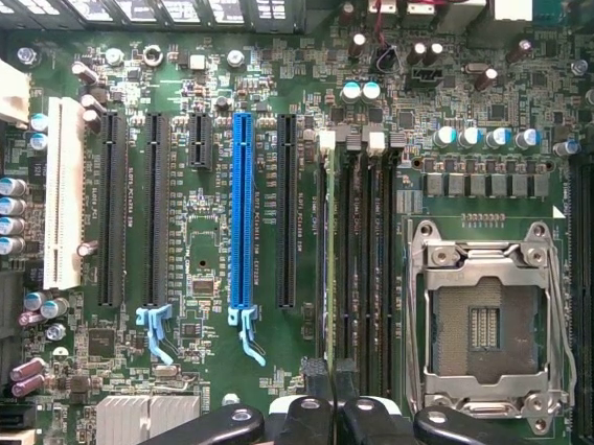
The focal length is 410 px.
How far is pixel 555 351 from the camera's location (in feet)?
0.65

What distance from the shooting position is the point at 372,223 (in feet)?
0.66

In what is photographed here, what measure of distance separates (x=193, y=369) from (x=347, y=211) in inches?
4.19

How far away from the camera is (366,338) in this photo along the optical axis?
0.20 m

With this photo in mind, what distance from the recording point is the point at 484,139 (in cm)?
20.2

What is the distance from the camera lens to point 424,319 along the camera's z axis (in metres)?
0.20

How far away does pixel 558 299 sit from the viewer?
0.20 m

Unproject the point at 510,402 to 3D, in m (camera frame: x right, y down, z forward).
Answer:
(0.104, 0.087, 0.195)

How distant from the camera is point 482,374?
0.645 feet

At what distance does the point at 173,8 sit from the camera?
7.42 inches

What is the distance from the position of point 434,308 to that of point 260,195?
100 mm

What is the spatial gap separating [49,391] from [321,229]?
0.15 m

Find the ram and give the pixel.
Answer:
(330, 255)

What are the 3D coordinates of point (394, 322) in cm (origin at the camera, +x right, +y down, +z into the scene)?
(4.7, 4.8, 19.8)

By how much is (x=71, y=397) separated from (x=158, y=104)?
0.15m

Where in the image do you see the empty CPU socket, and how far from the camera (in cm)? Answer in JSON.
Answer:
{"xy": [483, 323], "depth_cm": 19.8}
